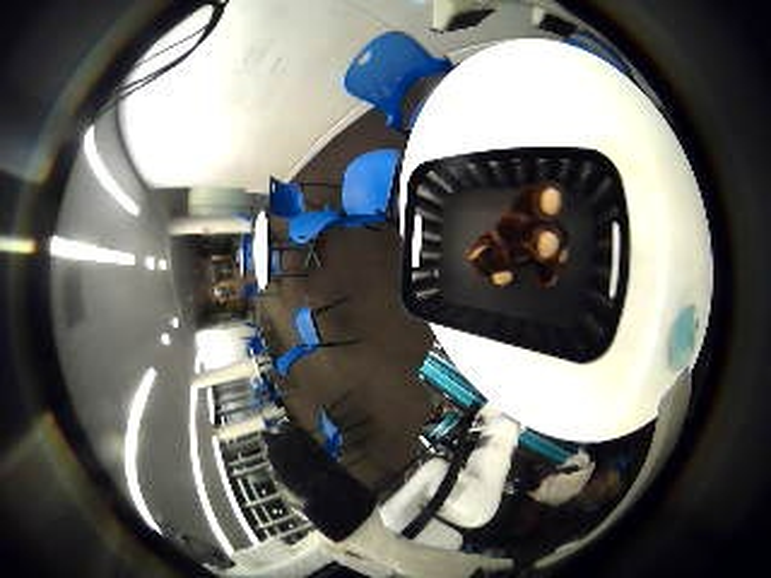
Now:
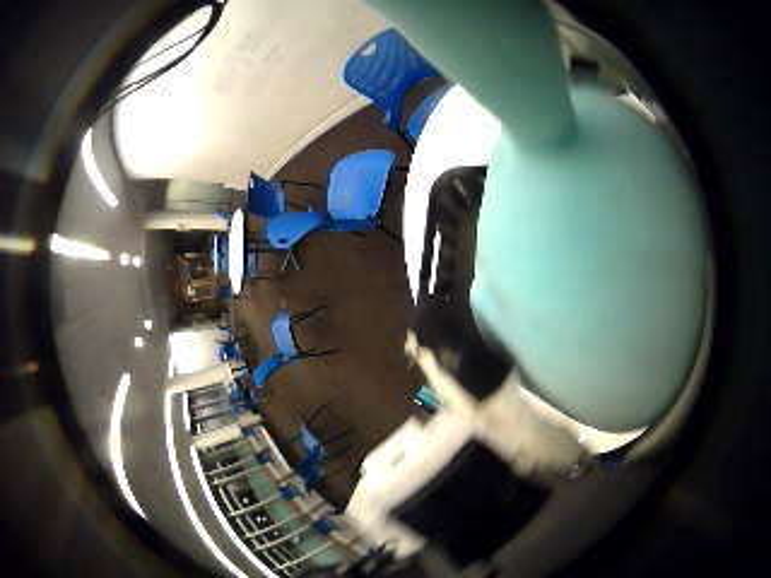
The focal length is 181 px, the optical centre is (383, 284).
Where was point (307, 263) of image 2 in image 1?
[327, 259]
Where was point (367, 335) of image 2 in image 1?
[384, 325]
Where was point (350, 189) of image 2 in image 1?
[362, 186]
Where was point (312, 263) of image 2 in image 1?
[331, 259]
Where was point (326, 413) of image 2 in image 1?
[346, 401]
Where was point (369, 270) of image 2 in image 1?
[385, 263]
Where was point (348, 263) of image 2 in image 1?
[365, 257]
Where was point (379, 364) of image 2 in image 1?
[396, 353]
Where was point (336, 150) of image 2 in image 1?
[351, 150]
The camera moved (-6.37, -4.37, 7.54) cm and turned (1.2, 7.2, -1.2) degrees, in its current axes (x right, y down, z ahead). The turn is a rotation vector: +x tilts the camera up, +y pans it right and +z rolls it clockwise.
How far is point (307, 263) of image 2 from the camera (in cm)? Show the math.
Same point in image 1: (327, 259)
Lens distortion: small
Corrected for the turn = (327, 259) rotated by (-1.2, -7.2, 1.2) degrees = (302, 260)
Disparity in x = 302 − 307 = -5 px, too small to triangulate
Depth ≈ 211.2 cm
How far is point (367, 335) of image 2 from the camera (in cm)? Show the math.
Same point in image 1: (384, 325)
Lens distortion: small
Corrected for the turn = (384, 325) rotated by (-1.2, -7.2, 1.2) degrees = (360, 329)
Disparity in x = 360 − 367 = -7 px, too small to triangulate
Depth ≈ 160.4 cm
